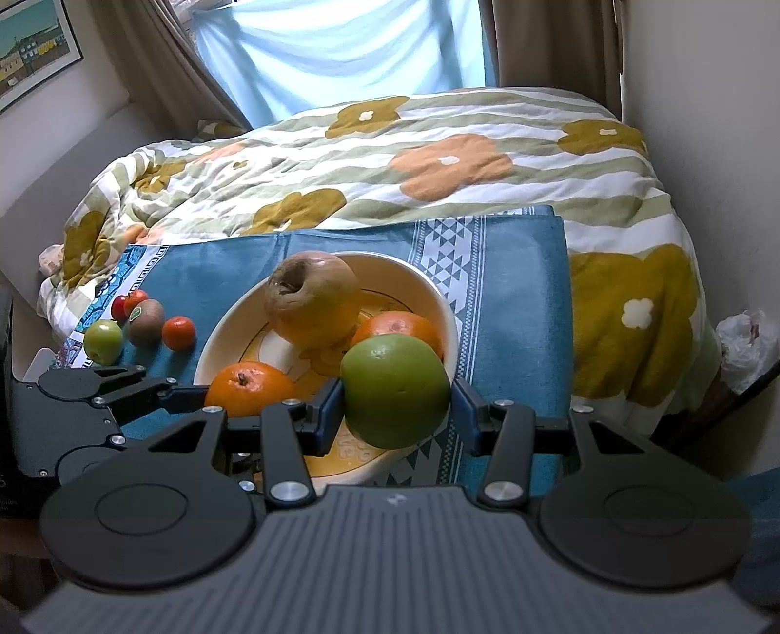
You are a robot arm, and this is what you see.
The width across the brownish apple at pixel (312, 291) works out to 7.0cm.
